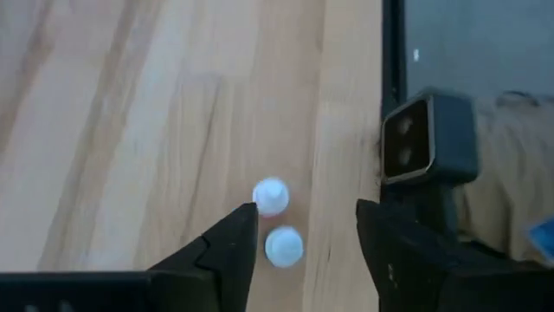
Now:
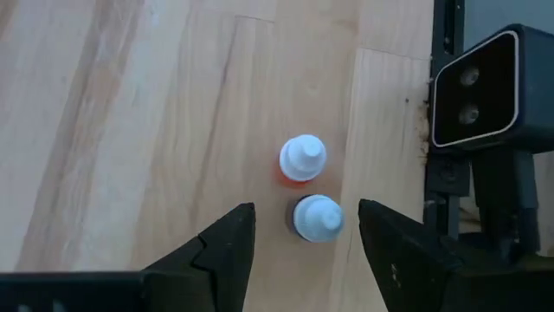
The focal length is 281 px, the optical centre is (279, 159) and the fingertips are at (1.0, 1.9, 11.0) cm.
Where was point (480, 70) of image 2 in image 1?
[413, 120]
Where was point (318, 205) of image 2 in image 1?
[281, 237]
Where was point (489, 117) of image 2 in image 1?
[418, 158]
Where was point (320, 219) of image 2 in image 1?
[283, 248]
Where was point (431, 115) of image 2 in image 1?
[381, 154]
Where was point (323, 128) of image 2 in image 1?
[291, 169]
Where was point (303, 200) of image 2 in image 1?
[272, 232]
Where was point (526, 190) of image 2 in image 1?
[450, 216]
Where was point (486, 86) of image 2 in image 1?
[416, 133]
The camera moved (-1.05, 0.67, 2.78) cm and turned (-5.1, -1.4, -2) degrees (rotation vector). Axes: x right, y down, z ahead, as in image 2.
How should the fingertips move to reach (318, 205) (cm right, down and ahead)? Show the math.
In image 1: (281, 237)
Lens distortion: small
Without the rotation = (281, 237) rotated by (5.1, 1.4, 2) degrees = (286, 211)
Disparity in x = 286 - 318 = -32 px
Pixels from centre = 286 - 279 = 7 px
Depth = (focal length * move right - pixels from centre * move ahead) / disparity = (281 * (-1.05) - 7 * 2.78) / (-32) = (-295.05 - 19.46) / (-32) = -314.51 / (-32) = 9.8 cm
Right of the camera = (x - centre x) * depth / focal length = (318 - 279) * 9.8 / 281 = 1.4 cm
Down from the camera = (y - centre y) * depth / focal length = (205 - 159) * 9.8 / 281 = 1.6 cm
From the fingertips = (right, down, depth) - fingertips = (1.4, 1.6, 9.8) - (1.0, 1.9, 11.0) = (0.4, -0.3, -1.2) cm
Would the fingertips close on that exact spot? yes
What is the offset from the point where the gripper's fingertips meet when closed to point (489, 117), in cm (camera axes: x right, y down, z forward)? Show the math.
In image 1: (418, 158)
Lens distortion: small
Without the rotation = (418, 158) rotated by (5.1, 1.4, 2) degrees = (428, 138)
Disparity in x = 428 - 489 = -61 px
Pixels from centre = 428 - 279 = 149 px
Depth = (focal length * move right - pixels from centre * move ahead) / disparity = (281 * (-1.05) - 149 * 2.78) / (-61) = (-295.05 - 414.22) / (-61) = -709.27 / (-61) = 11.6 cm
Right of the camera = (x - centre x) * depth / focal length = (489 - 279) * 11.6 / 281 = 8.7 cm
Down from the camera = (y - centre y) * depth / focal length = (117 - 159) * 11.6 / 281 = -1.7 cm
From the fingertips = (right, down, depth) - fingertips = (8.7, -1.7, 11.6) - (1.0, 1.9, 11.0) = (7.7, -3.6, 0.6) cm
Would the fingertips close on that exact spot? no
